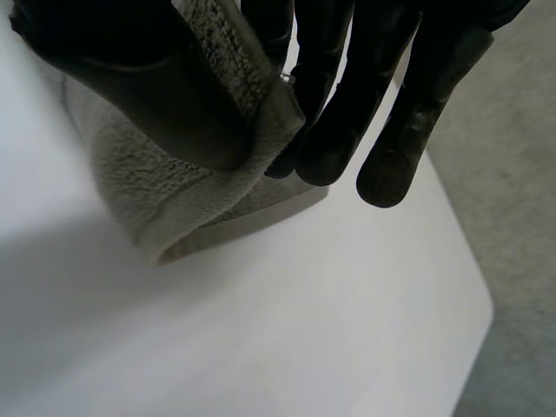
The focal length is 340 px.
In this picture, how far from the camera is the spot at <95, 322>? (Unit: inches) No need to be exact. Around 8 inches
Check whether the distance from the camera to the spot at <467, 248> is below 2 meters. Yes
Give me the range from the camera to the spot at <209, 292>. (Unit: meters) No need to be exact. Around 0.26 meters
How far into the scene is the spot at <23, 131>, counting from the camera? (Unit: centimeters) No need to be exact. Around 22 centimeters
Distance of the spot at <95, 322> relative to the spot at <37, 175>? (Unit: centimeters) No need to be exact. Around 10 centimeters
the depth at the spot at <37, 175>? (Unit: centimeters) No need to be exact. Around 21 centimeters
